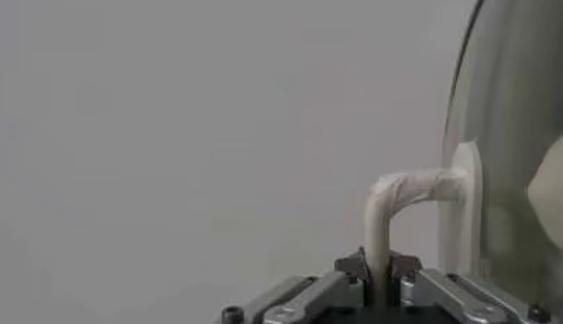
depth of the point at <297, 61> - 540mm.
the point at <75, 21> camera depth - 535mm.
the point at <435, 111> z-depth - 532mm.
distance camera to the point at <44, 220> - 563mm.
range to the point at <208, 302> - 571mm.
